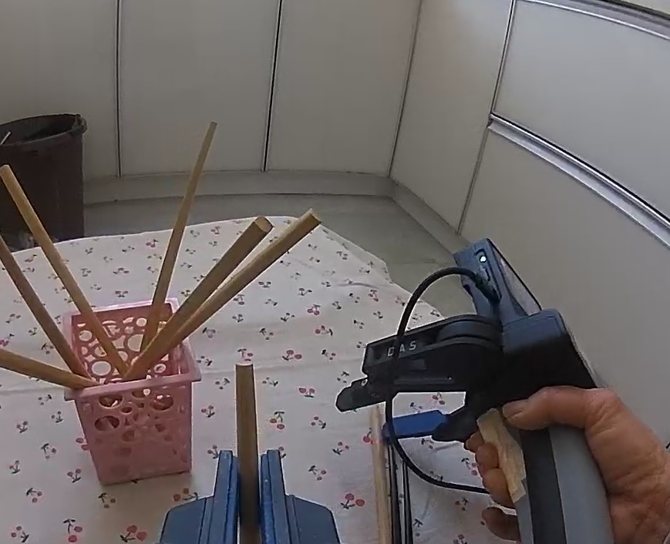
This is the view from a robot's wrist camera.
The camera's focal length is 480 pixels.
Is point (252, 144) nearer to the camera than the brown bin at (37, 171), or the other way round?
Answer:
The brown bin at (37, 171)
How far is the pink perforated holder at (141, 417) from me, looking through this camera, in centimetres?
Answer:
25.0 centimeters
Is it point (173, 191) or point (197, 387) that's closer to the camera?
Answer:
Point (197, 387)
